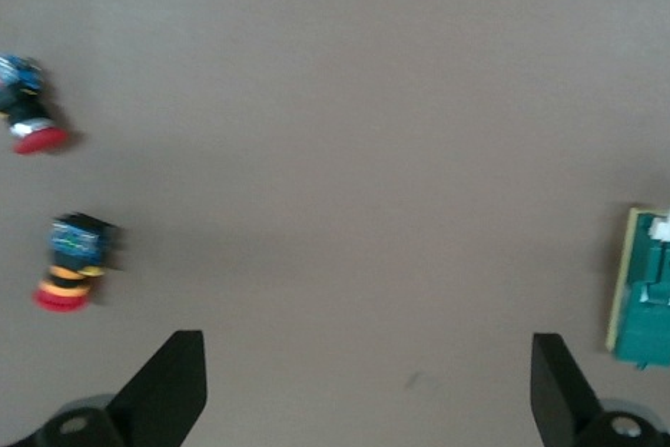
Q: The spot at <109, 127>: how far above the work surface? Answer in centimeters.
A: 0.0
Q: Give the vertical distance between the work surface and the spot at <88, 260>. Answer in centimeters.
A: 2.4
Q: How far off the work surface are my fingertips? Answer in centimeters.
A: 29.3
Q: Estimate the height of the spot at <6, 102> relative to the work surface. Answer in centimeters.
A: 2.6
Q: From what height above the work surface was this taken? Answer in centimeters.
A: 44.8
